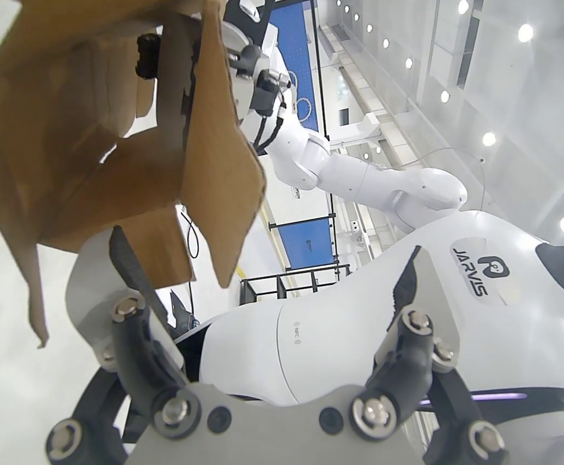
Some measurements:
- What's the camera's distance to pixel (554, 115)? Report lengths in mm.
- Approx. 2862 mm.
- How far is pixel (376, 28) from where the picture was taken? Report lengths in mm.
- Approx. 5466 mm.
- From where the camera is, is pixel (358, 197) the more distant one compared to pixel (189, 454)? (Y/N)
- Y.
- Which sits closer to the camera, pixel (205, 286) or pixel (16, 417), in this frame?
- Pixel (16, 417).
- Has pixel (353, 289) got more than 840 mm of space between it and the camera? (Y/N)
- N.
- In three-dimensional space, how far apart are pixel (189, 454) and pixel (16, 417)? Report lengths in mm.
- Approx. 259 mm.
